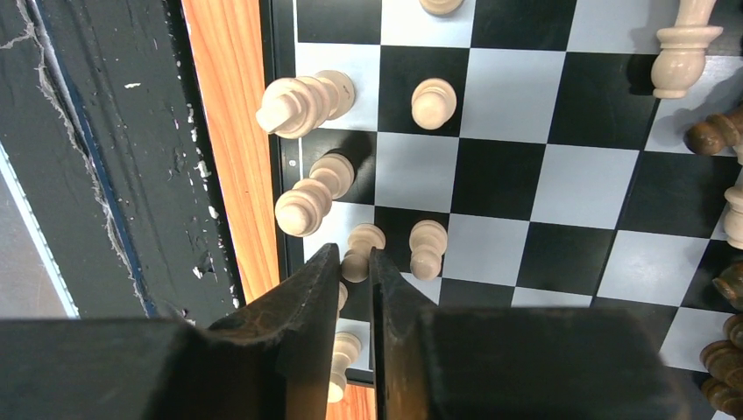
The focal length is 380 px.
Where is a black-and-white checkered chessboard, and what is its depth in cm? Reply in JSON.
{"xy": [566, 188], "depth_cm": 14.3}
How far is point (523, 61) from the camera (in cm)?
12.9
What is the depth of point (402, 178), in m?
0.154
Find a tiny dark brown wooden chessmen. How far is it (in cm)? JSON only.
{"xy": [713, 135], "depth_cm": 11.5}
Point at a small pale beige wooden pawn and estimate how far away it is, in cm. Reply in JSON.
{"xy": [429, 238], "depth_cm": 15.0}
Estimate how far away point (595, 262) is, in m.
0.152
